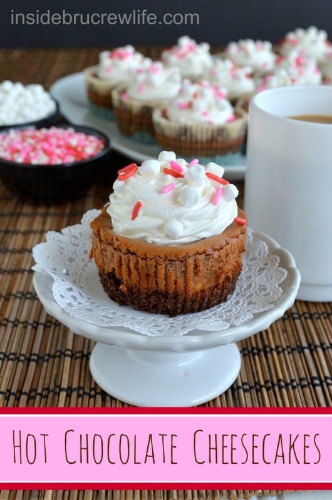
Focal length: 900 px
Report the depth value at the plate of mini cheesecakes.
About 64.0 cm from the camera.
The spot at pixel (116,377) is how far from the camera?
Roughly 39.0 cm from the viewpoint.
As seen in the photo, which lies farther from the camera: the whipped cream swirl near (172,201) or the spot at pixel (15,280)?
The spot at pixel (15,280) is the more distant one.
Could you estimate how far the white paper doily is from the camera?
Close to 38.3 cm.
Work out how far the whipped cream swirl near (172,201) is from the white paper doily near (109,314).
I'd say 5.5 cm.
